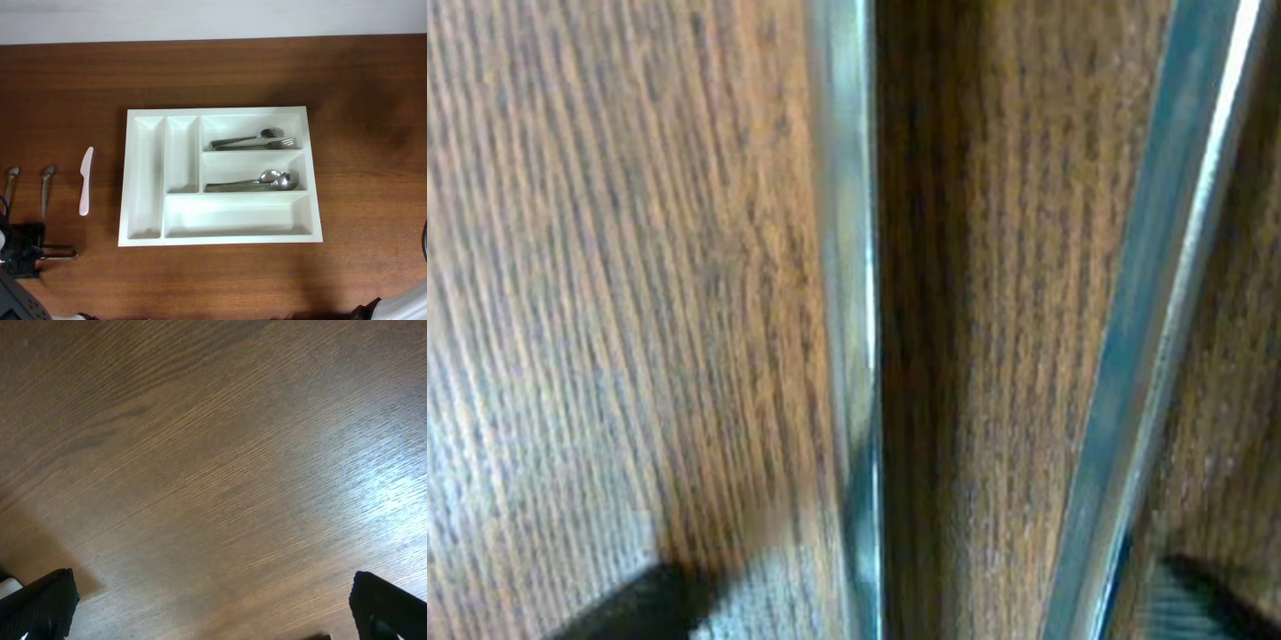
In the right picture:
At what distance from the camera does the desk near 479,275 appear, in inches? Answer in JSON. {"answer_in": 3.3}
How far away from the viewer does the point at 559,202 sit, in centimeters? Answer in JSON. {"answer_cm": 7.9}
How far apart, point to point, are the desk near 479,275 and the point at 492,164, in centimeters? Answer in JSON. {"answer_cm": 1.3}
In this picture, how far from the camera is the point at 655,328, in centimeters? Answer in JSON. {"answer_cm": 8.4}
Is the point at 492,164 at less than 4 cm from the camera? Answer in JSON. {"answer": false}
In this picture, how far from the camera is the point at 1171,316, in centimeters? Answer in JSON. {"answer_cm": 7.7}
